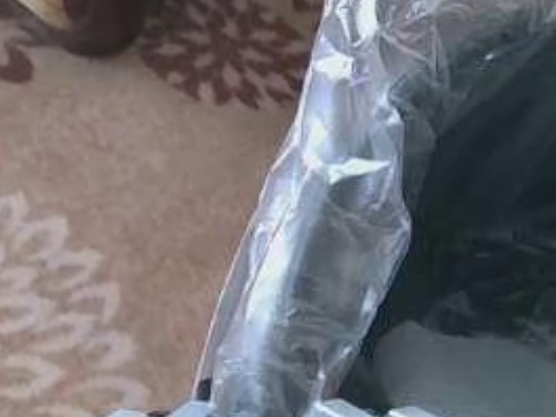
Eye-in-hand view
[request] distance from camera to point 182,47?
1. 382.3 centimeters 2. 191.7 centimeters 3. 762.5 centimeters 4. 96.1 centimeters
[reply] 4. 96.1 centimeters
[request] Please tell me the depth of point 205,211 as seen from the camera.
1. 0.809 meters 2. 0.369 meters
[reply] 1. 0.809 meters
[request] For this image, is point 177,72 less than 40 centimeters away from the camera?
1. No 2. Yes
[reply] 1. No
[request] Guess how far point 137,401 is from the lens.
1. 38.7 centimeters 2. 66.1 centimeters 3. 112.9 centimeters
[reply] 2. 66.1 centimeters
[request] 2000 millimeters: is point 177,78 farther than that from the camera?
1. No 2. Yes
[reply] 1. No
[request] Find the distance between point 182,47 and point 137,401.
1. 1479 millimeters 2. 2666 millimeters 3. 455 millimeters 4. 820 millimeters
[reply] 3. 455 millimeters
